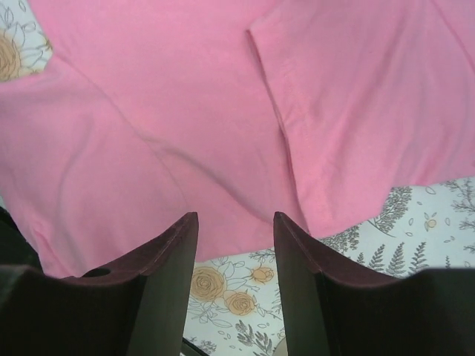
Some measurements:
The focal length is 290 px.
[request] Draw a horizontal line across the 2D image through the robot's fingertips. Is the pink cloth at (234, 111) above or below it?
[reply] above
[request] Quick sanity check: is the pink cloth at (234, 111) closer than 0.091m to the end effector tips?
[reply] no
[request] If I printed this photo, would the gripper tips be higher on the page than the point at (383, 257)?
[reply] yes
